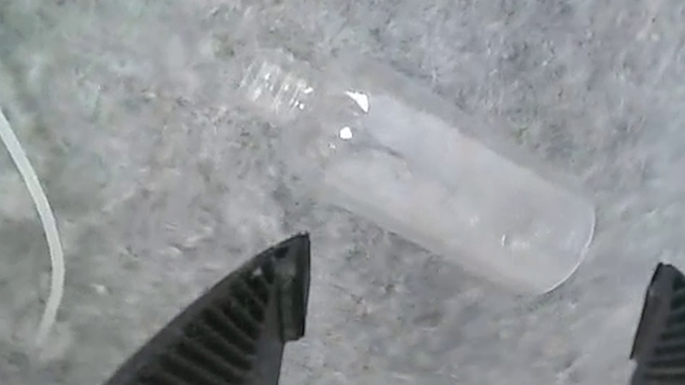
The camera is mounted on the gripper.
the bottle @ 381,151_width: 4.6 centimetres
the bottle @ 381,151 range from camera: 21.3 centimetres
